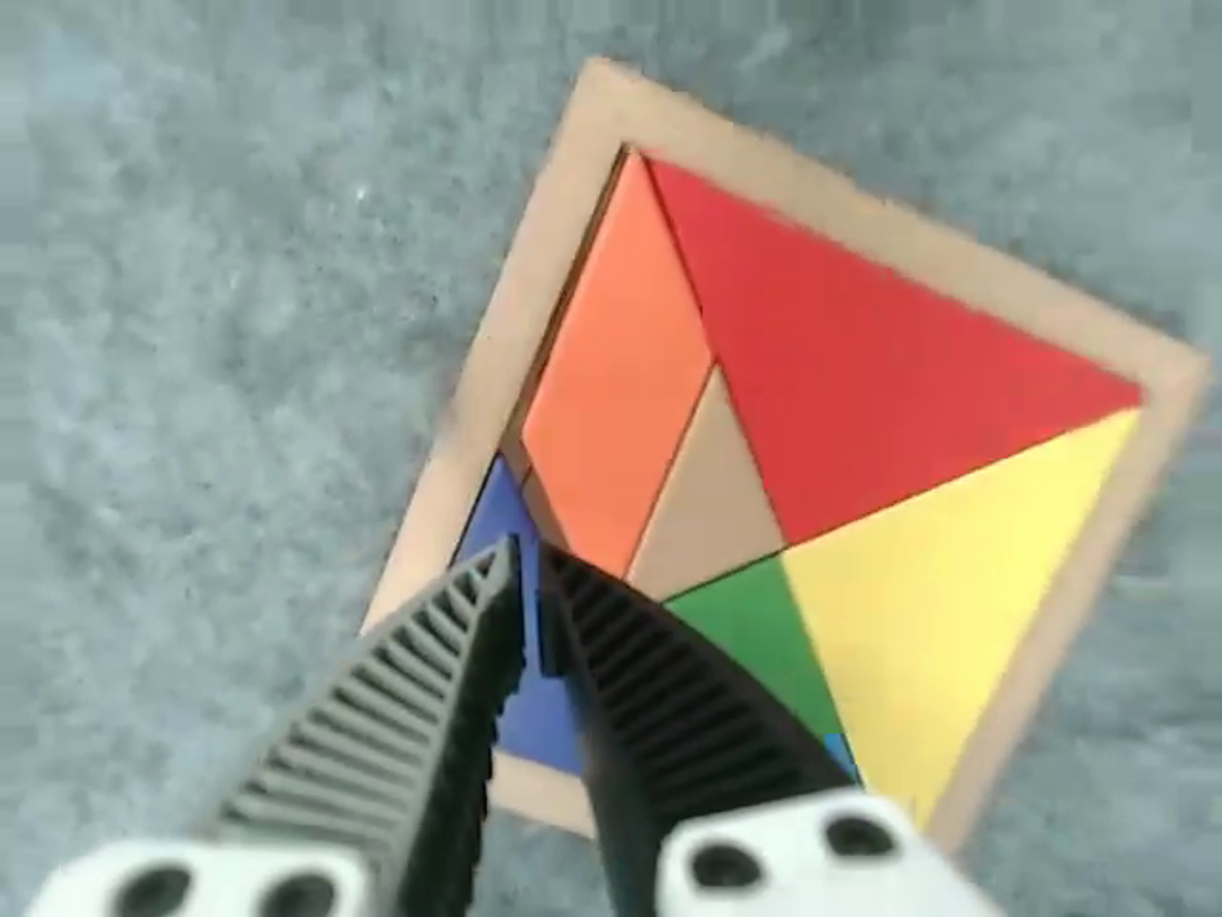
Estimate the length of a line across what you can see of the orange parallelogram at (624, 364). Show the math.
Real span: about 2.7 cm
Edges: (556, 336), (699, 395)
Span in the image = sqrt((699 - 556)^2 + (395 - 336)^2) = 155 px
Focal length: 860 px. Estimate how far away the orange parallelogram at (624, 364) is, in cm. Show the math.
Depth = focal length * real span / span in the image = 860 * 2.7 / 155 = 15.0 cm
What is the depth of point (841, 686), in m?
0.163
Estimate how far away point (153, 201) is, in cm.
14.1
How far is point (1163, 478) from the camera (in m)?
0.171
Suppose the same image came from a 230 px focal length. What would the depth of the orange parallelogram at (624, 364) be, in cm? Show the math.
Depth = focal length * real span / span in the image = 230 * 2.7 / 155 = 4.0 cm
